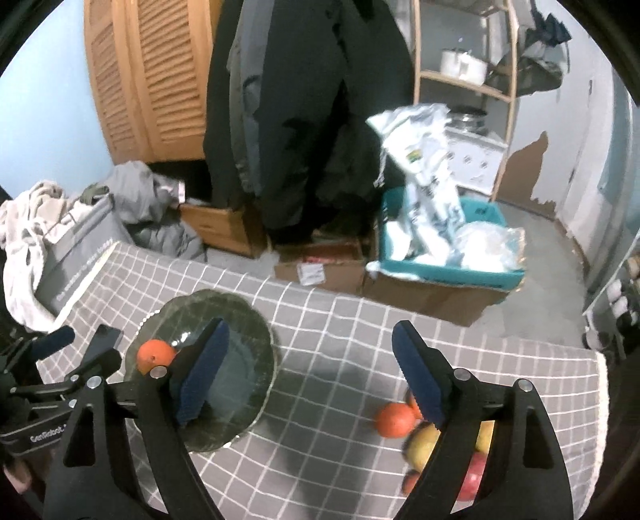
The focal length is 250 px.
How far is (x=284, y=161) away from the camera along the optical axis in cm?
48.7

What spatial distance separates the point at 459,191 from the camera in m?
0.619

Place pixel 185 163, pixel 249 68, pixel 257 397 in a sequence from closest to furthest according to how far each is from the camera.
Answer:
pixel 257 397
pixel 249 68
pixel 185 163

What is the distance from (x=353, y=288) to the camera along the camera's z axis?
75.2 centimetres

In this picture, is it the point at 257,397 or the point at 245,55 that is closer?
the point at 257,397

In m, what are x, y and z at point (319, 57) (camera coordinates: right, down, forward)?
(0.021, -0.400, 0.370)

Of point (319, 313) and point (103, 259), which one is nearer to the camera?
point (319, 313)

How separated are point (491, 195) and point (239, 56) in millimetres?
768

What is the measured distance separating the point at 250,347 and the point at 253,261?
26.00 inches

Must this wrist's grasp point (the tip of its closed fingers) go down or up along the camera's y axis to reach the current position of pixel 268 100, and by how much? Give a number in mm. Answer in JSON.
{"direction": "up", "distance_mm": 353}

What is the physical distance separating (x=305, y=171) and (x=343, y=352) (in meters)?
0.406

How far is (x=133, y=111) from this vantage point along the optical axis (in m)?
0.615

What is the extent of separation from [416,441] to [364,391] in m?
0.096

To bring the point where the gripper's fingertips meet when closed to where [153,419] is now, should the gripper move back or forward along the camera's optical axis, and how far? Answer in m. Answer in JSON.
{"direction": "back", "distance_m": 0.081}

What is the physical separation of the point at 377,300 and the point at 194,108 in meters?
0.736

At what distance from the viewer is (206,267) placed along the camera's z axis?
430 millimetres

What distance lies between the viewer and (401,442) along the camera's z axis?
227mm

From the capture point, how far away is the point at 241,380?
0.298 metres

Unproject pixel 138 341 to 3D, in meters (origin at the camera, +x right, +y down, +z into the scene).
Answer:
(-0.264, 0.128, 0.299)

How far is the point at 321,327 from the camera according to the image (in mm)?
334

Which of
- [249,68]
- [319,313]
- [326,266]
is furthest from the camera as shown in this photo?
[326,266]

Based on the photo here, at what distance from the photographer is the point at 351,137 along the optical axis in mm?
502

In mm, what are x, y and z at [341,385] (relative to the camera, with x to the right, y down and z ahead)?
(40, 156, 274)

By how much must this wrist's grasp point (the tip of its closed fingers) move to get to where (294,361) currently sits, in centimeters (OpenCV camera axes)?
(-2.1, 9.7, 17.5)

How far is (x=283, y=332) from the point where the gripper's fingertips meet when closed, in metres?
0.231

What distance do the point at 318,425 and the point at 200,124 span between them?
776 mm

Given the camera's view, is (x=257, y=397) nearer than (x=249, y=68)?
Yes
